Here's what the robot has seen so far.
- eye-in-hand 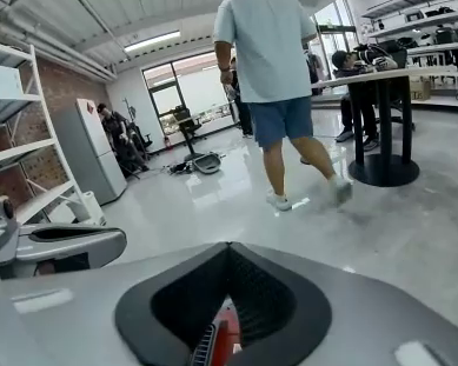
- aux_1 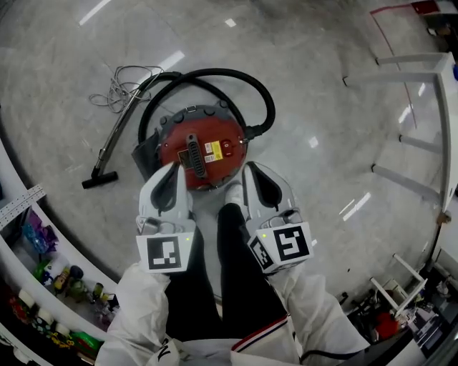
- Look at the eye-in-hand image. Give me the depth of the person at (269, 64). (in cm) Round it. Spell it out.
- Seventy centimetres.
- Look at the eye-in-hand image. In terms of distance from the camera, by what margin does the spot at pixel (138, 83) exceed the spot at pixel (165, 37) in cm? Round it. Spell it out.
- One hundred thirty-seven centimetres.
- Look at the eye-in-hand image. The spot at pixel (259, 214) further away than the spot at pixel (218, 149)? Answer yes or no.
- No.
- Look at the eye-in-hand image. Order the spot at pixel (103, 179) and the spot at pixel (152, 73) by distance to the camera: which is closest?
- The spot at pixel (103, 179).
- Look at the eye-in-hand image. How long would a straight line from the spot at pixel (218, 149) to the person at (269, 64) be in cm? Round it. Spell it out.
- Two hundred forty-two centimetres.
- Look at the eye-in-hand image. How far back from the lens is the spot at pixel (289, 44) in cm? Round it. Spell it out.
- Sixty-seven centimetres.
